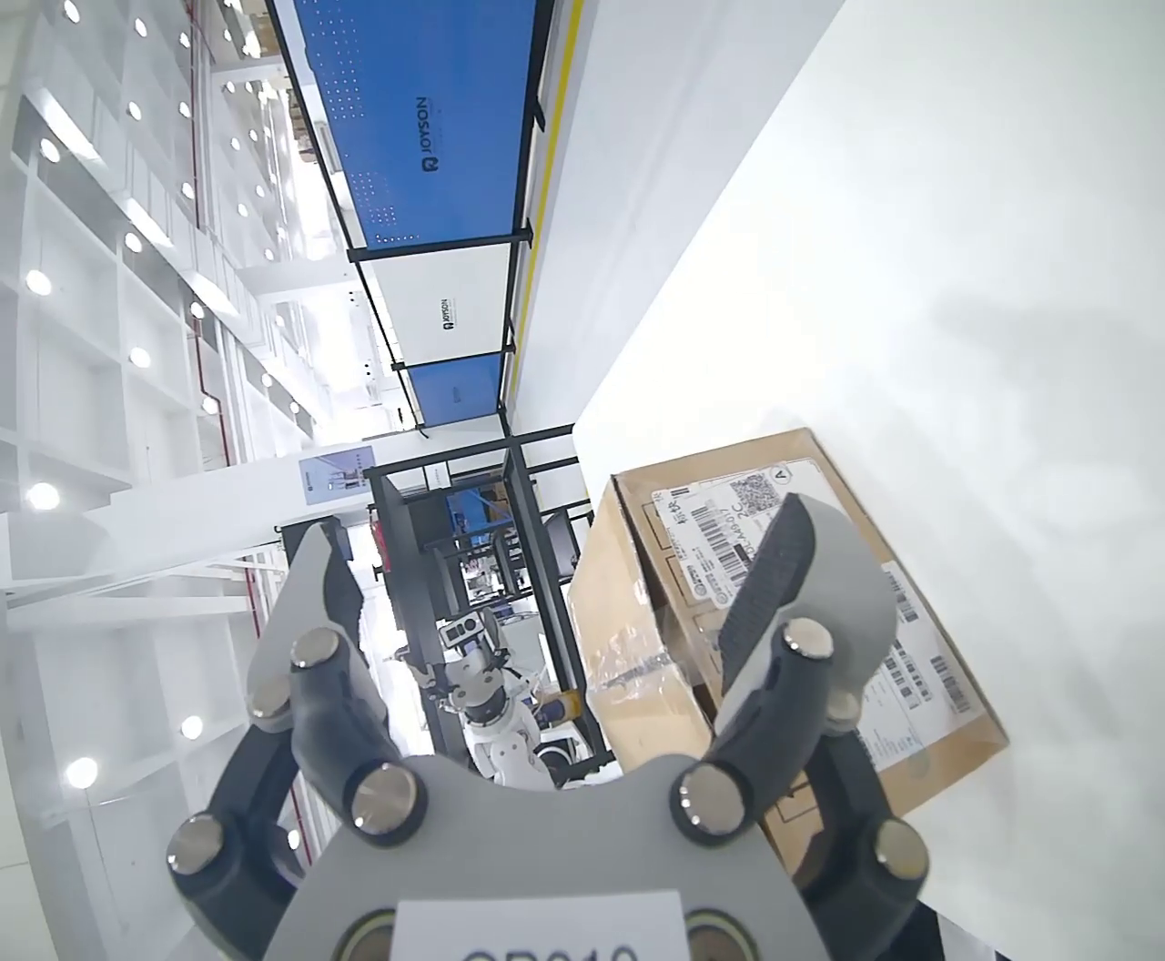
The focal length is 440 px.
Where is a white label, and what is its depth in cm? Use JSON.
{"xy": [608, 925], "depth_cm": 4.5}
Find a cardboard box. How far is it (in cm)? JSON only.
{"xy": [673, 531], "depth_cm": 28.5}
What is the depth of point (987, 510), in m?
0.226
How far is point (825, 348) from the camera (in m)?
0.299
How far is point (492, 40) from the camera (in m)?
1.656
